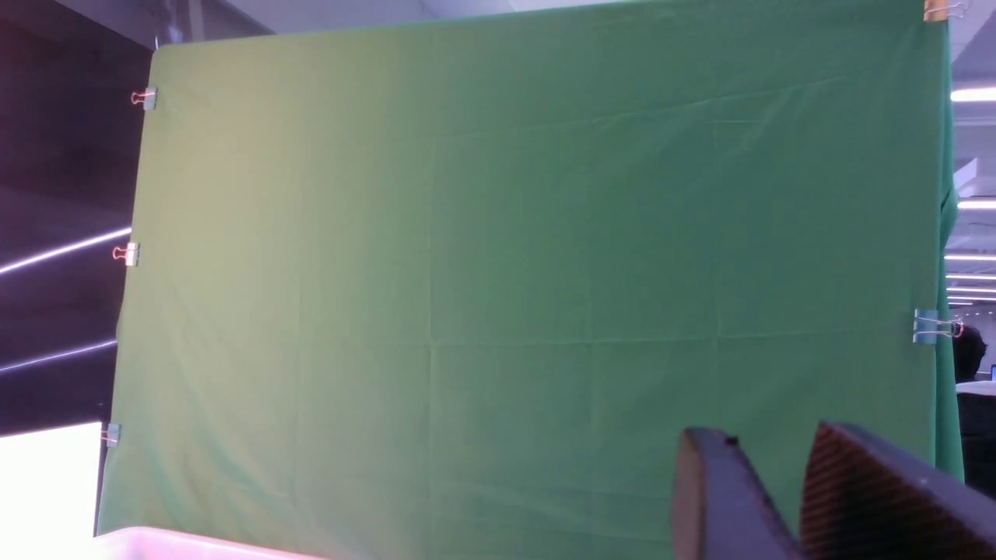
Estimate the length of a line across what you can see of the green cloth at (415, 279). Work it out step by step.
Physical size: about 97.6 cm
Edges: (126, 279), (943, 279)
Apparent size = 943 - 126 = 817 px
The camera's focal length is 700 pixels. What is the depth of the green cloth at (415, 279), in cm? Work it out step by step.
Distance = focal length * physical size / apparent size = 700 * 97.6 / 817 = 83.6 cm
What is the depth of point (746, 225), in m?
0.739
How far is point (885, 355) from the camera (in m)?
0.690
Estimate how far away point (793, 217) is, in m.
0.725
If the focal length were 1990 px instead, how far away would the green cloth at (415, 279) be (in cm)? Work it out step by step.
Distance = focal length * physical size / apparent size = 1990 * 97.6 / 817 = 237.7 cm
